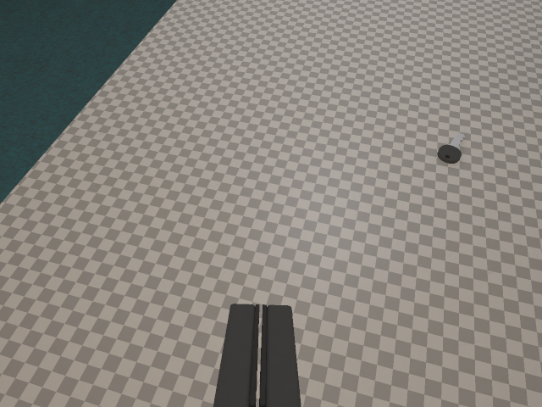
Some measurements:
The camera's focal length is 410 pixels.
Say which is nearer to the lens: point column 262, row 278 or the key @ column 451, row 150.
Point column 262, row 278
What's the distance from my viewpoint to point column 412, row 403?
Approx. 24.3 centimeters
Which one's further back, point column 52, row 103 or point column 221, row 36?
Point column 52, row 103
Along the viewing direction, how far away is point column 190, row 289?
Approx. 29.0 centimeters
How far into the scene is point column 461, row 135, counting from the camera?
Approx. 37.8 centimeters
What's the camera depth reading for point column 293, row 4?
Approx. 53.8 centimeters
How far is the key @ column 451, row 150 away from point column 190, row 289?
Approx. 25.2 centimeters
